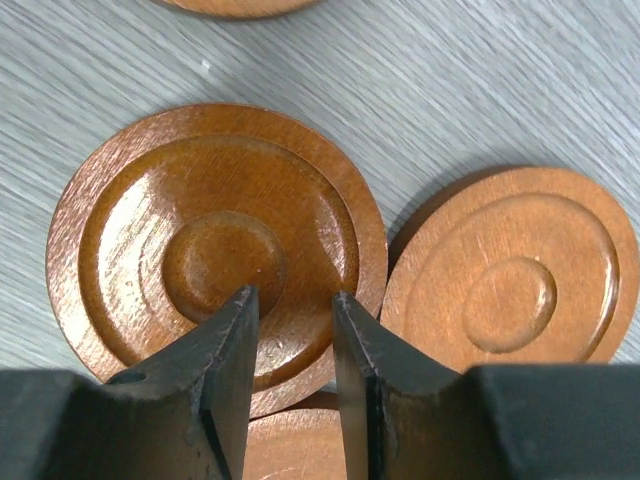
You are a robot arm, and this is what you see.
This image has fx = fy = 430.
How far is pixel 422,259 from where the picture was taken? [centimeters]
It's roughly 15.2 cm from the lens.
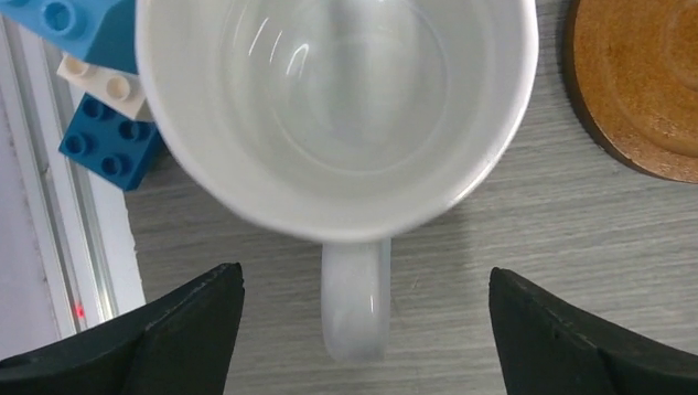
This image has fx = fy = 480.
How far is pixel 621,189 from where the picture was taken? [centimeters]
It's roughly 19.3 cm from the lens.
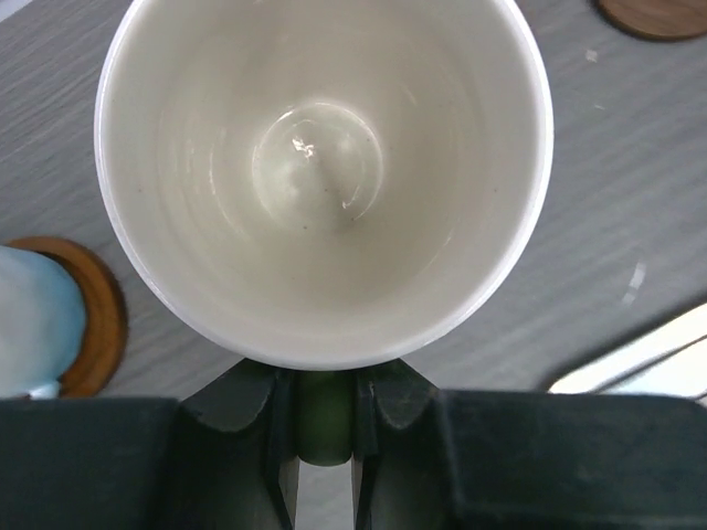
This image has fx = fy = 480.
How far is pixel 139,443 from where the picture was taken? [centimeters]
It's roughly 3.2 cm from the lens.
